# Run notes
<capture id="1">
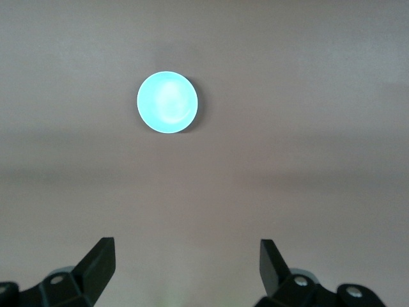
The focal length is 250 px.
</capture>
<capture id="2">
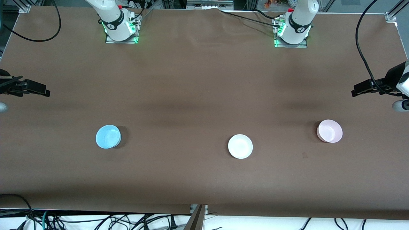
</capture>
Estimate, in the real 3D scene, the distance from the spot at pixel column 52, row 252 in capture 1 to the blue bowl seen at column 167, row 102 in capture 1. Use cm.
50.0 cm
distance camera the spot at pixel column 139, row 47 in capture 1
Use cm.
50.0 cm
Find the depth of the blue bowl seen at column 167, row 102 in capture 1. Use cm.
52.6 cm
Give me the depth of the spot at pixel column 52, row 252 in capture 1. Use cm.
63.9 cm
